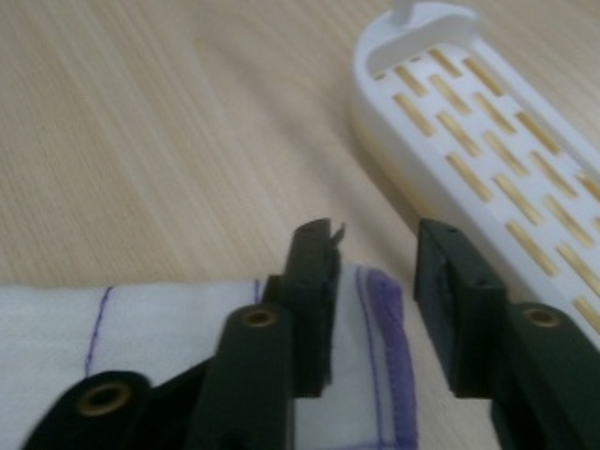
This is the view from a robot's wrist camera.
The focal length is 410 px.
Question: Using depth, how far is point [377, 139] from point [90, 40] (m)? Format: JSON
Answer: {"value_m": 0.125}

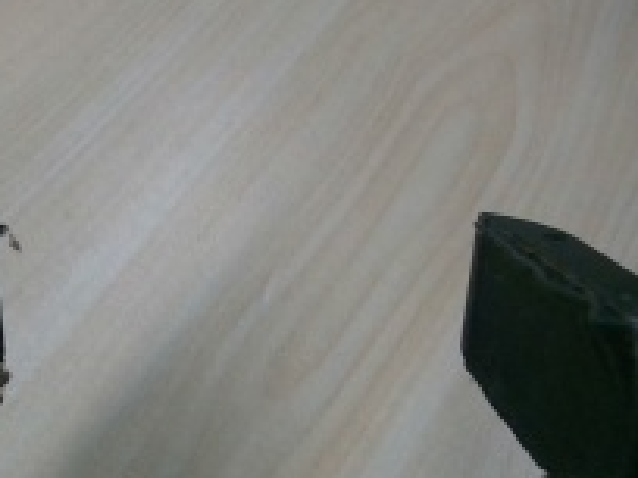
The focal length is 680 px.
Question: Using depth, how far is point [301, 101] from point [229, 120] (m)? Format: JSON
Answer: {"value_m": 0.021}

